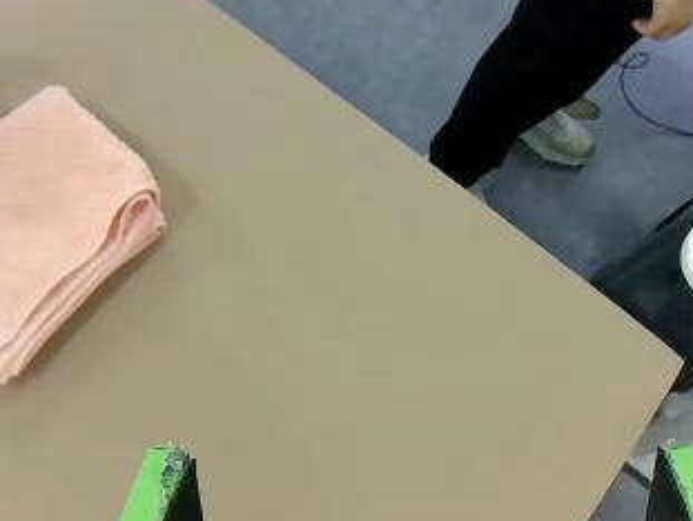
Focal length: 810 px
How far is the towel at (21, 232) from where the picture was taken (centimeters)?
72.9

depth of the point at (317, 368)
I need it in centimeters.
76.9

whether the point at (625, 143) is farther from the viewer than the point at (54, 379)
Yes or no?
Yes.

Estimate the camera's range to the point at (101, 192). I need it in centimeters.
75.1

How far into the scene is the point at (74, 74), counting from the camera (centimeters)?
85.9

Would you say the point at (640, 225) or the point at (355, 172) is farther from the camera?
point at (640, 225)

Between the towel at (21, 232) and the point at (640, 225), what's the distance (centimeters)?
151.7

